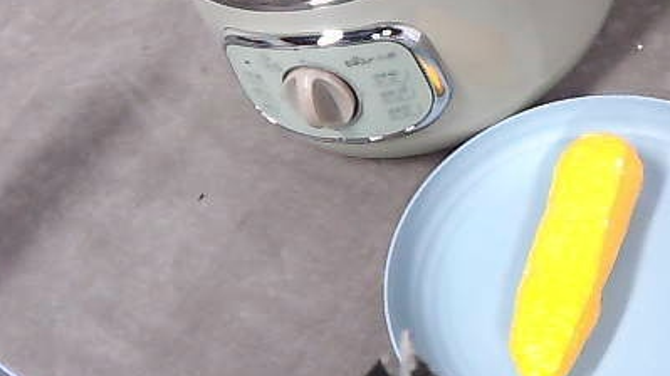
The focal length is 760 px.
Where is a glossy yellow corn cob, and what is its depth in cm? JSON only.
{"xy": [595, 190], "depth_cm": 35.6}
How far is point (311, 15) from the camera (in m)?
0.35
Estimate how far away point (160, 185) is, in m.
0.52
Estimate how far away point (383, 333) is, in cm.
40.0
